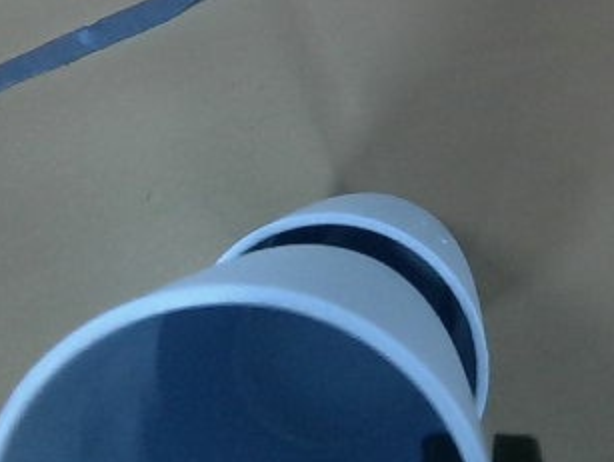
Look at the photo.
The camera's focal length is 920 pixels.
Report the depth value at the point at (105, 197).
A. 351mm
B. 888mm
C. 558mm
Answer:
A. 351mm
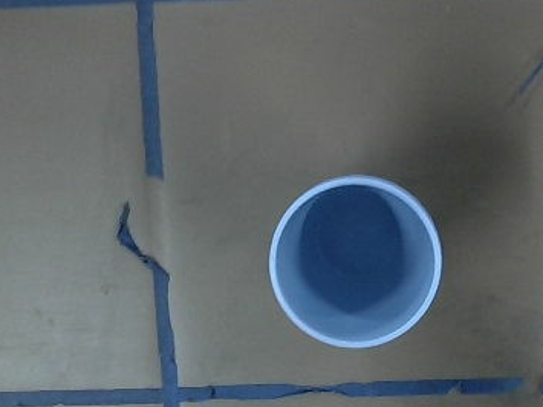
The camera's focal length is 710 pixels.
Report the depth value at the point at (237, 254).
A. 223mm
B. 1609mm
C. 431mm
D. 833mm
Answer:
C. 431mm
